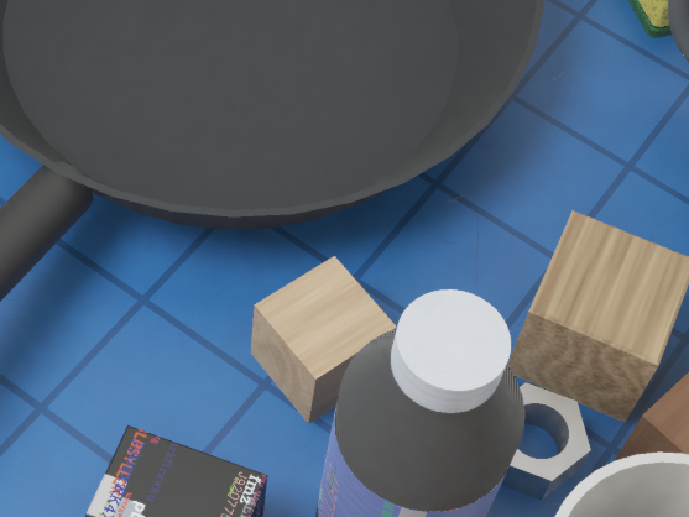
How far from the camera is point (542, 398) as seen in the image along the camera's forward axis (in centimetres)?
49.6

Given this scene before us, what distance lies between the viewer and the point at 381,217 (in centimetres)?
55.1

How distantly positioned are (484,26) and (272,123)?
0.311 ft

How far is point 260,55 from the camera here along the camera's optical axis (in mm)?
582

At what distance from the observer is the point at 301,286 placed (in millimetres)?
491

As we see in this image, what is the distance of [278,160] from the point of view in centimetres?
55.5

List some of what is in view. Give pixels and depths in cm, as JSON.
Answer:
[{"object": "block", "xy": [314, 334], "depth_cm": 48.1}, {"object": "cube", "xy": [601, 317], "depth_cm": 48.2}, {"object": "bottle", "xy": [418, 447], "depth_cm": 38.7}]

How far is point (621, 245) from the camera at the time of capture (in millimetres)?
498

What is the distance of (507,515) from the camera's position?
19.31 inches

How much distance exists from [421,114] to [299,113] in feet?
0.159

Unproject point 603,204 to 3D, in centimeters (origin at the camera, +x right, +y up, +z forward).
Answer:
(10.1, 2.1, 56.3)

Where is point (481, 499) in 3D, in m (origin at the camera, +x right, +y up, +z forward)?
(0.039, -0.069, 0.410)

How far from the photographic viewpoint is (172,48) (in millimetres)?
580
